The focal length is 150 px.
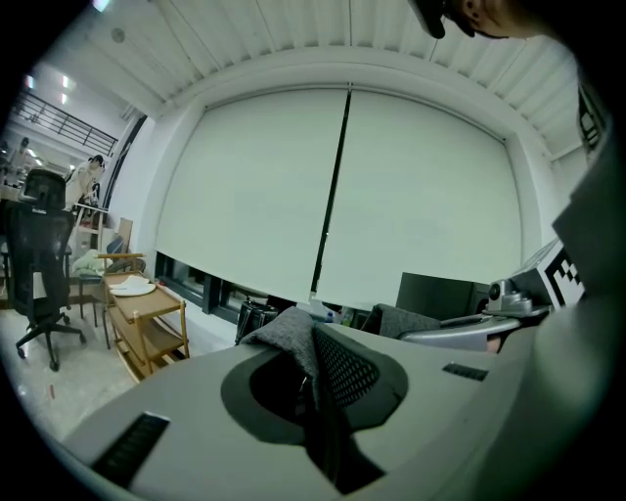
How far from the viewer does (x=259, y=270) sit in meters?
0.880

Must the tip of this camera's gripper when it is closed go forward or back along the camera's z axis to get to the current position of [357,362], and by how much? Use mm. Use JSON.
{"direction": "back", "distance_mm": 49}

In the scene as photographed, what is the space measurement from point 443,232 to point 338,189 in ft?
2.307

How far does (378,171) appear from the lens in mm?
811

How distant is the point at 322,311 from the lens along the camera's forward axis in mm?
1231

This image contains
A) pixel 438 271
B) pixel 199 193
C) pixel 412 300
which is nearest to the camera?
pixel 412 300

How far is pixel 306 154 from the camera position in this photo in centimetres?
88.1

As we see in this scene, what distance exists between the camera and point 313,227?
0.844 meters

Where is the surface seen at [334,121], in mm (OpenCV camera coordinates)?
(149, -946, 868)

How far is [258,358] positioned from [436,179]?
120.7 centimetres

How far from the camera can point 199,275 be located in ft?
4.603

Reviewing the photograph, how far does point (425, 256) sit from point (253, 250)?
3.430 ft

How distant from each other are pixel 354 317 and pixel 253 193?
4.000ft

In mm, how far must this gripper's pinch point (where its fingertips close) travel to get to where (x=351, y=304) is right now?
752

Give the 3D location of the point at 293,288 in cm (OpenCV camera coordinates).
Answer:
(-11.4, 21.5, 84.0)

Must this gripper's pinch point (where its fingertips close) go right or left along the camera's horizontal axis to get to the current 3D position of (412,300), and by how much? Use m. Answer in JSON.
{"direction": "right", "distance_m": 0.323}

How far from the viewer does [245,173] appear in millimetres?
944

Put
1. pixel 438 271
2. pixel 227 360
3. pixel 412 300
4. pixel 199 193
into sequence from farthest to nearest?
pixel 199 193 → pixel 438 271 → pixel 412 300 → pixel 227 360

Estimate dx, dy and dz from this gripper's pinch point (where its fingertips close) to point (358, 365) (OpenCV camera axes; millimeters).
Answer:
(14, 2, -50)

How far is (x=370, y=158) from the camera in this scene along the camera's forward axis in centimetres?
82.2

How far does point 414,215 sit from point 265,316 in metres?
1.038

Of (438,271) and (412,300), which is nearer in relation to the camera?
(412,300)

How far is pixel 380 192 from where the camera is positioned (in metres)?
0.802

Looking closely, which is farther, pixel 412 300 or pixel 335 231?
pixel 335 231

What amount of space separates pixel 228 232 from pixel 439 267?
1.378 meters

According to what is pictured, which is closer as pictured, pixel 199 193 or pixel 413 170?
pixel 413 170

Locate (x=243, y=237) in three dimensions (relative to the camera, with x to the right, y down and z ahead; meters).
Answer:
(-0.462, -0.092, 0.912)
